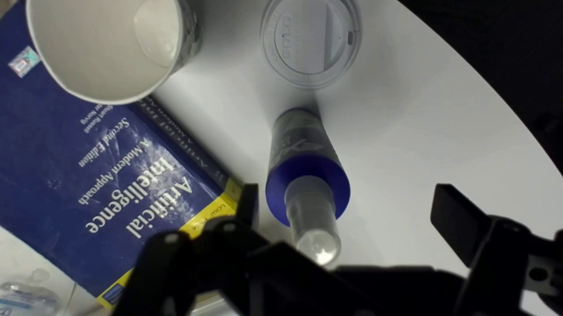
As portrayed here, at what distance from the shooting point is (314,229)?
129 mm

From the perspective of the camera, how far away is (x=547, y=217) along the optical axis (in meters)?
0.352

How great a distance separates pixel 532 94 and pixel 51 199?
1281 millimetres

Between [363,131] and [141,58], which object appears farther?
[363,131]

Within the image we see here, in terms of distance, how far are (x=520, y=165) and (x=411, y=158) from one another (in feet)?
0.373

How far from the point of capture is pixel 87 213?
29.4 centimetres

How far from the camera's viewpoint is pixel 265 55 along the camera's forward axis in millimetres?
275

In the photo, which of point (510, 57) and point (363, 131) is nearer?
point (363, 131)

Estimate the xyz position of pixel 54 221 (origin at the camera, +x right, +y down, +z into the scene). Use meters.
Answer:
(-0.212, 0.058, 0.297)

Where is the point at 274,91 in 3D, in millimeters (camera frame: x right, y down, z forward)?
(-9, -62, 293)

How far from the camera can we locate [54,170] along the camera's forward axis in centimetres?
28.0

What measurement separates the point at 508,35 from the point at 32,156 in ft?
3.935

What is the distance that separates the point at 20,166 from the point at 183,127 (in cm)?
14.0

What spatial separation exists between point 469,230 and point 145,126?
236mm

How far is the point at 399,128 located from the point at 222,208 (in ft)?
0.601

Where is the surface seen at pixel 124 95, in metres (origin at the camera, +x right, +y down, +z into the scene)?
(-0.096, -0.038, 0.194)

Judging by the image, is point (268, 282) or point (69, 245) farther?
point (69, 245)

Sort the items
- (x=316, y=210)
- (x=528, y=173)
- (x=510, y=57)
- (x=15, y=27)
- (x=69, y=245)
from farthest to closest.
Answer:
1. (x=510, y=57)
2. (x=528, y=173)
3. (x=69, y=245)
4. (x=15, y=27)
5. (x=316, y=210)

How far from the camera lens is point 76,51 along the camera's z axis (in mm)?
201

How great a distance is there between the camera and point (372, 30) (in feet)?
0.914

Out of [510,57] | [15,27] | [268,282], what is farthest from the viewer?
[510,57]

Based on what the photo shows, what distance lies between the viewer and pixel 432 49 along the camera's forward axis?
28.6 centimetres

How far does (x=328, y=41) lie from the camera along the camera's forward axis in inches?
10.55
